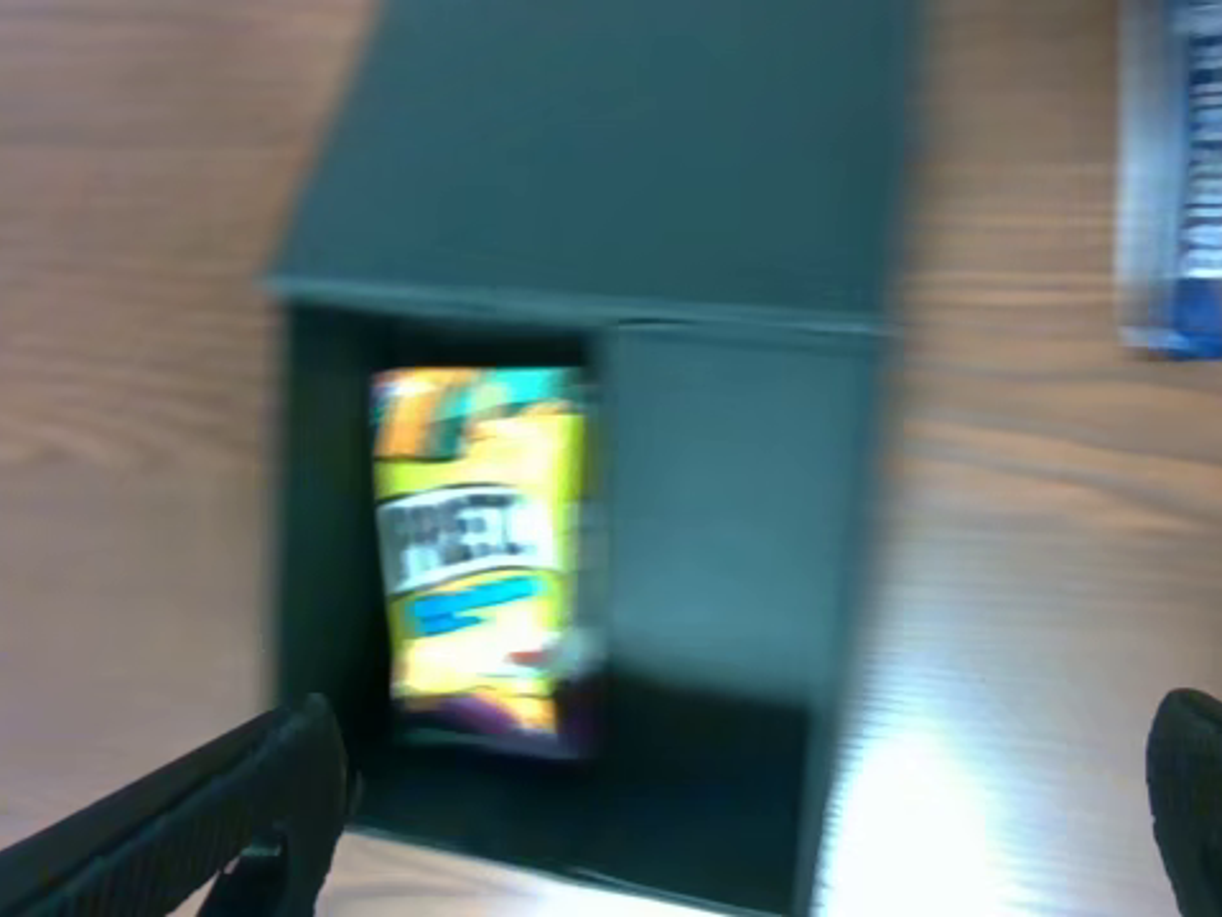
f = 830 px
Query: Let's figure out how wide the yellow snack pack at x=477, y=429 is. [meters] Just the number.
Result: 0.076
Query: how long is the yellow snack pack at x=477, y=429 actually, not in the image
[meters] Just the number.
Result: 0.139
